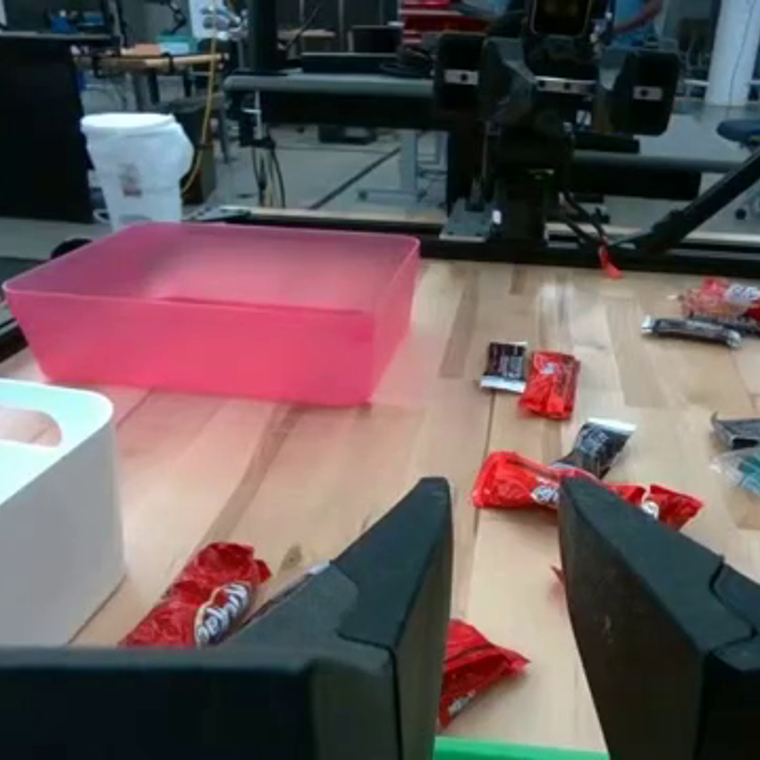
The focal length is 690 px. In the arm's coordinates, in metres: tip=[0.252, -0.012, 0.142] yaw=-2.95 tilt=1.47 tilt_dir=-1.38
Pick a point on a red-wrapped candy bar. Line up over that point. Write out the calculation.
Red-wrapped candy bar: at (197, 613)
Spot straight below the gripper: below the image
Offset right in the image ≈ -0.101 m
Offset up in the image ≈ 0.112 m
Image right, in the arm's axes = (cos(yaw), sin(yaw)) = (cos(-2.95), sin(-2.95)) = (-0.982, -0.190)
Image up, in the arm's axes = (-sin(yaw), cos(yaw)) = (0.190, -0.982)
Move = offset right × image right + offset up × image up = -0.101 × (-0.982, -0.190) + 0.112 × (0.190, -0.982) = (0.120, -0.091) m
New position = tip + move = (0.252, -0.012) + (0.120, -0.091) = (0.372, -0.103) m
Distance to move = √(0.120² + (-0.091)²) = 0.151 m
Lined up before the move (within 0.02 m)? 0.151 ≥ 0.02, so no
